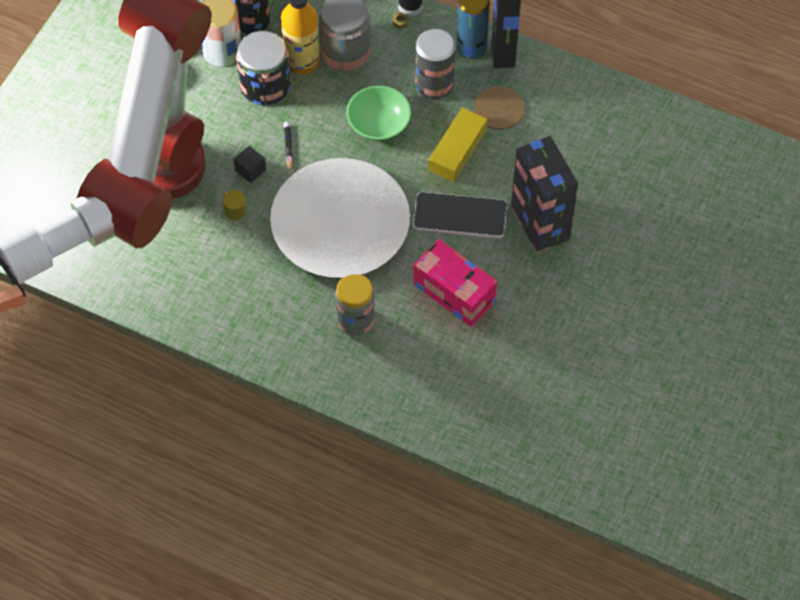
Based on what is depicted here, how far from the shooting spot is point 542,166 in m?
3.16

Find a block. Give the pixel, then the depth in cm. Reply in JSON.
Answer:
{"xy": [250, 164], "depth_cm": 332.6}

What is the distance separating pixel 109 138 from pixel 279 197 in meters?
0.32

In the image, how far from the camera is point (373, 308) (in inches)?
124.92

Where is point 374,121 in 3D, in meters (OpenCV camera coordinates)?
(-0.044, -0.305, 3.409)

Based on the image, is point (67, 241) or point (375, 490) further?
point (375, 490)

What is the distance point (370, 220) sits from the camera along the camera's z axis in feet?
10.87

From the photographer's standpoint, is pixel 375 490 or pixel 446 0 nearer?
pixel 375 490

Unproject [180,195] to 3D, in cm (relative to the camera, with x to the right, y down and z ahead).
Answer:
(-36.7, -17.5, 333.1)

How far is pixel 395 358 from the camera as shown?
3192mm

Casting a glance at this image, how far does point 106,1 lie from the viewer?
3537 millimetres

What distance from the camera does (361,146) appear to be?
3.39 meters

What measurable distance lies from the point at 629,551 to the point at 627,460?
0.15 meters

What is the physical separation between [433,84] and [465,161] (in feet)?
0.48

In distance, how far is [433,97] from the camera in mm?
3424

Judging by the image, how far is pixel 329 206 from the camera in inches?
130.94

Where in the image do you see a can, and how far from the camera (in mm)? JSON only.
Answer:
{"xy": [222, 33], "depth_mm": 3382}

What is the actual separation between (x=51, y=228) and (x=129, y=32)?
1.143 feet

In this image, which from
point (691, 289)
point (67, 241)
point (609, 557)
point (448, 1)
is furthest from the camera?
point (448, 1)
